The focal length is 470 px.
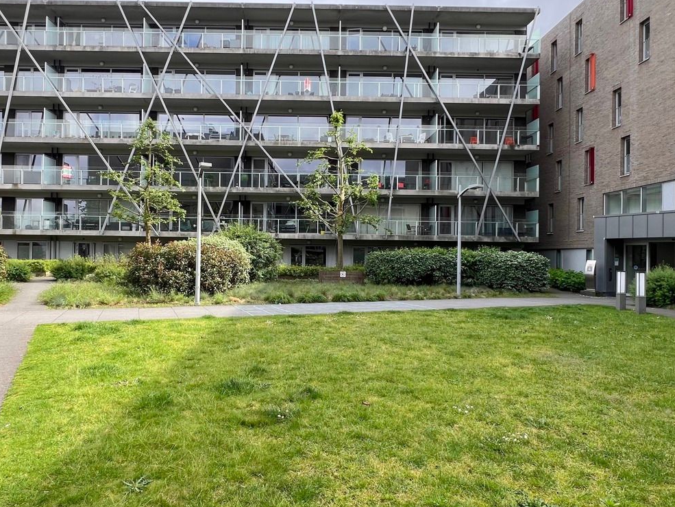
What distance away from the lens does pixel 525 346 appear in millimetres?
8666

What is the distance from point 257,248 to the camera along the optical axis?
22.1 meters

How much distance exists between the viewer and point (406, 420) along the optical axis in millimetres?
4840

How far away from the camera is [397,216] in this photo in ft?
101

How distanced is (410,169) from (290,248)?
941 centimetres

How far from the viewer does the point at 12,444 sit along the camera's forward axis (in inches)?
154

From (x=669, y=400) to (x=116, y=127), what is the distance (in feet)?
100

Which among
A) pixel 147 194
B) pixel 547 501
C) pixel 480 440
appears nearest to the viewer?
pixel 547 501

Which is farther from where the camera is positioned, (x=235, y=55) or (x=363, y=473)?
(x=235, y=55)

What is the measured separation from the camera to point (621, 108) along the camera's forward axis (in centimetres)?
2554

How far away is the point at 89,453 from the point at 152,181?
2038 centimetres

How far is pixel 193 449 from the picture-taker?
3.99 meters

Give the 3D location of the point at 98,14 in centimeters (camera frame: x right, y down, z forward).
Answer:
(-1582, -1575, 2979)

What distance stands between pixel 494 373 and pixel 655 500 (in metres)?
3.26

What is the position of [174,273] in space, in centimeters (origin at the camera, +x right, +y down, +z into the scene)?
(-573, 69, 1600)

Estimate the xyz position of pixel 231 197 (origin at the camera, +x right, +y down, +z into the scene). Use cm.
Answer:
(-677, -354, 2935)

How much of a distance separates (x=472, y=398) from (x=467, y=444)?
1.35 m

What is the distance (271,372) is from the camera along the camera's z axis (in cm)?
653

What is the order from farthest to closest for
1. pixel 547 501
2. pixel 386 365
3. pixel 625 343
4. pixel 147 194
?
pixel 147 194, pixel 625 343, pixel 386 365, pixel 547 501

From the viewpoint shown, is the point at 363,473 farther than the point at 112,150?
No

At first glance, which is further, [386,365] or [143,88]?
[143,88]

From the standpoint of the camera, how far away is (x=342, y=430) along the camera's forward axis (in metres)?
4.52

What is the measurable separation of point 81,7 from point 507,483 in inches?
1409
